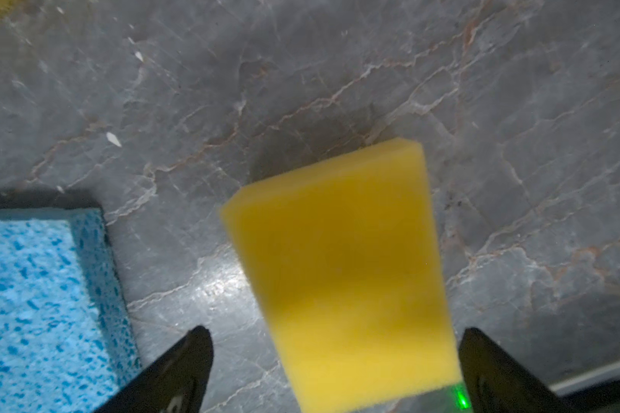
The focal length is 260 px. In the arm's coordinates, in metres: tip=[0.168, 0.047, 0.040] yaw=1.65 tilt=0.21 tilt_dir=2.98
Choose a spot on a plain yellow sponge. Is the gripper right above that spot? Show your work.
Plain yellow sponge: at (345, 259)
Spot straight below the gripper: (342, 334)
Error right in the image ≈ 0.001 m
Error up in the image ≈ 0.030 m
Image right, in the arm's axes = (cos(yaw), sin(yaw)) = (cos(1.65), sin(1.65)) = (-0.079, 0.997)
Image up, in the arm's axes = (-sin(yaw), cos(yaw)) = (-0.997, -0.079)
Move = error right × image right + error up × image up = 0.001 × (-0.079, 0.997) + 0.030 × (-0.997, -0.079) = (-0.030, -0.001) m
Goal = tip + move = (0.168, 0.047) + (-0.030, -0.001) = (0.138, 0.046) m
Length of the move = √((-0.030)² + (-0.001)²) = 0.030 m
Lined up (within 0.02 m)? 0.030 ≥ 0.02, so no
